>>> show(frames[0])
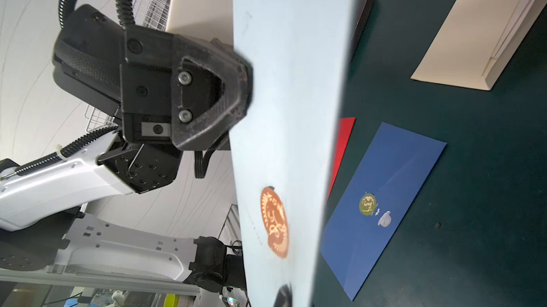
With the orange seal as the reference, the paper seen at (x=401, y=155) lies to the right in the picture.
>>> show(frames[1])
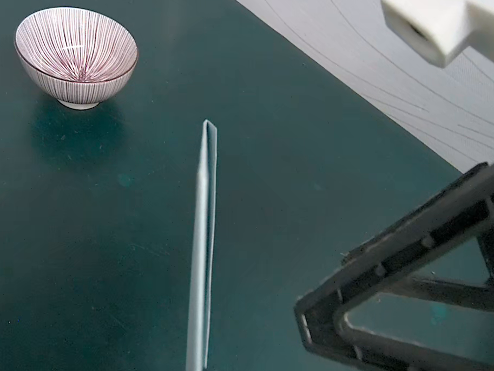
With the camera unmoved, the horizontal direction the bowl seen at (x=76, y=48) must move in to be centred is right.
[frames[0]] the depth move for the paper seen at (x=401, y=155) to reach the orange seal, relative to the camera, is closer
